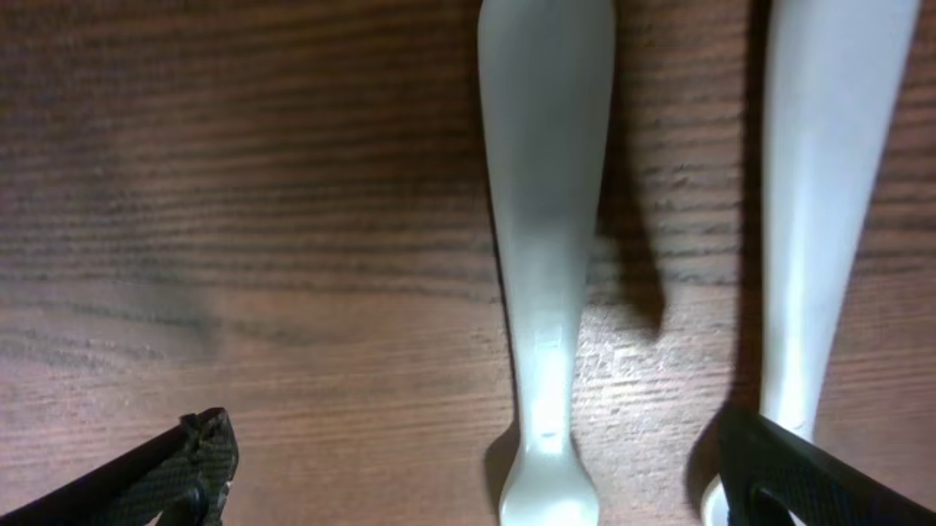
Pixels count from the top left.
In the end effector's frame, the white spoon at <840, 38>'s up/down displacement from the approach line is 7.2 cm up.
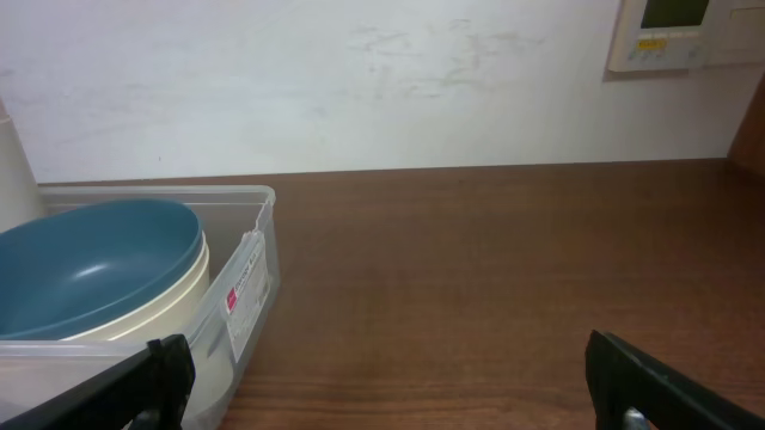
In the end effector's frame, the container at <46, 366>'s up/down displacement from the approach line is 8.1 cm down.
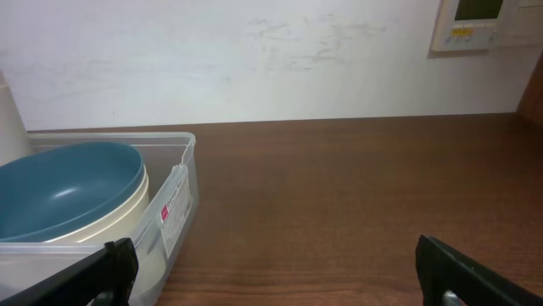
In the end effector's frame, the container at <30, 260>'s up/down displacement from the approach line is 8.1 cm down.
